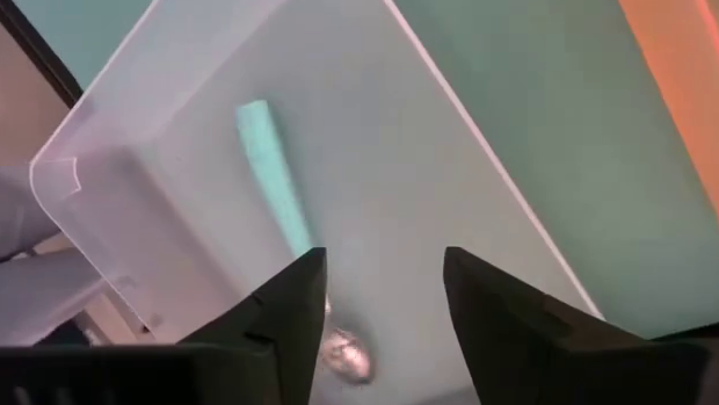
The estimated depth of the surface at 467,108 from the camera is 17.3 cm.
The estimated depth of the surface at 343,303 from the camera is 22.9 cm.
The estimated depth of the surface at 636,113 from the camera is 15.5 cm.
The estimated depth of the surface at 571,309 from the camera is 7.0 cm.
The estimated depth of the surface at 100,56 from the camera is 21.4 cm.
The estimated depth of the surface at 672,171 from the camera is 15.9 cm.
